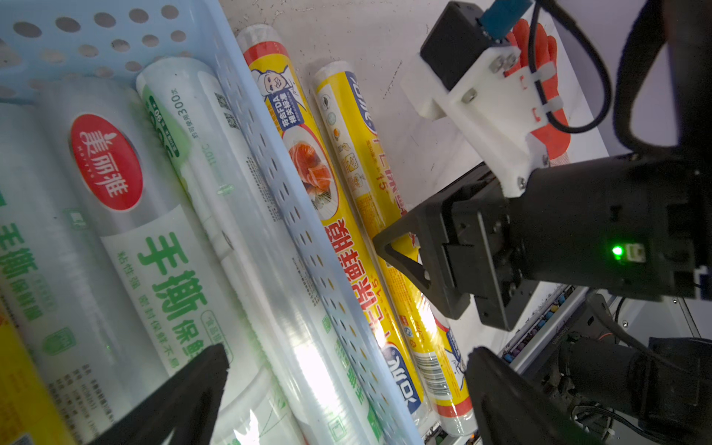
Input: how far do the fingers have to go forward to get to the light blue basket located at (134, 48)
I need it in centimetres.
Output: Approximately 10.6 cm.
Input: what correction lines the end effector up with the light blue basket? horizontal and vertical
I need it in centimetres.
Output: Jog 12.4 cm left and 10.5 cm up.
